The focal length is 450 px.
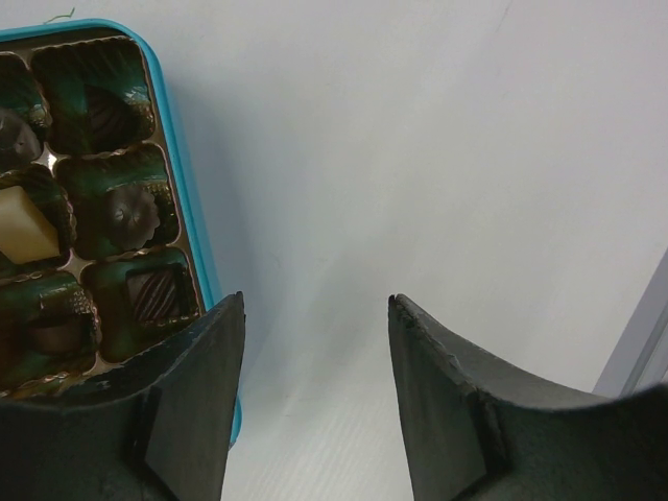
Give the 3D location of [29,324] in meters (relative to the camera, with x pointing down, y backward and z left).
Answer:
(0.030, -0.177, 0.123)

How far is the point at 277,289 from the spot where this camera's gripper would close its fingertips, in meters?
0.09

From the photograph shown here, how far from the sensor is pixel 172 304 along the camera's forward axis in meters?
0.19

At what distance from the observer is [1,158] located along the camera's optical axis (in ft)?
0.58

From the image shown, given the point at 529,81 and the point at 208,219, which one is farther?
the point at 529,81

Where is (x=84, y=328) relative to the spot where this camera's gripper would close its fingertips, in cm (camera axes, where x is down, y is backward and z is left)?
(1.4, -3.0, 9.5)

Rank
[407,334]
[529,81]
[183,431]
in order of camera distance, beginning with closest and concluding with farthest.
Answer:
[183,431] → [407,334] → [529,81]

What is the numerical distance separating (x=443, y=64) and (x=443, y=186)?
0.07 meters

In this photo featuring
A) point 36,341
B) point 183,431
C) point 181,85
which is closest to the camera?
point 183,431

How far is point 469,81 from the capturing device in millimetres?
263

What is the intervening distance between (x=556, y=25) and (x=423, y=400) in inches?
10.62

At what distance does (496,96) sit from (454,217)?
0.08 m

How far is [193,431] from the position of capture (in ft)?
0.29

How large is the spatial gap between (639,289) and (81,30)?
0.33 metres

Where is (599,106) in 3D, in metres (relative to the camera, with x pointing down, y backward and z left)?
(-0.089, -0.282, -0.164)

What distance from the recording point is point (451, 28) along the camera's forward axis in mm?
261

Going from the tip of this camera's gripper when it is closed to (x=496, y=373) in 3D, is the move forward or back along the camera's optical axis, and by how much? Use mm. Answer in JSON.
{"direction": "back", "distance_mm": 66}

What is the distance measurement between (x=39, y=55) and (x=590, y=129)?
11.48 inches

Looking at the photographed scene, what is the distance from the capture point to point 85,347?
180 mm

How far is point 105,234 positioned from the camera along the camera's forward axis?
18.1cm

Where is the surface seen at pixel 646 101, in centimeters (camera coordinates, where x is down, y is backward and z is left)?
(-9.4, -29.0, -19.7)

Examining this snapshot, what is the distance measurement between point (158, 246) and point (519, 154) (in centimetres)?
20.9

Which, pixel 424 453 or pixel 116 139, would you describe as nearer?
pixel 424 453

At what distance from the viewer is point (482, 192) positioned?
0.870ft

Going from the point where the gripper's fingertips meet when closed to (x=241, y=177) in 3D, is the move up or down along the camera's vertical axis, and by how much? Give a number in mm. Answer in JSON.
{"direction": "up", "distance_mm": 55}

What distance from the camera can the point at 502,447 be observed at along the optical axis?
5.8 centimetres

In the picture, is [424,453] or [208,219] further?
[208,219]
